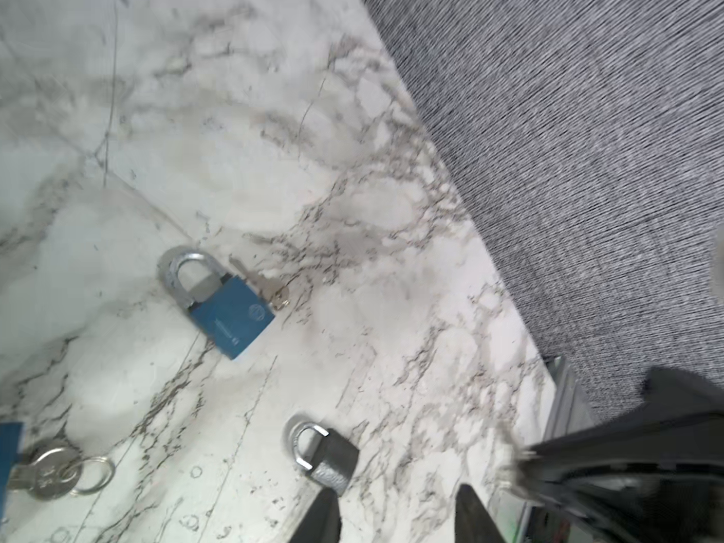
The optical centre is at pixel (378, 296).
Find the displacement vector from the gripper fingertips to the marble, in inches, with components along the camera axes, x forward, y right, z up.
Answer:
(4.0, -6.4, 5.7)
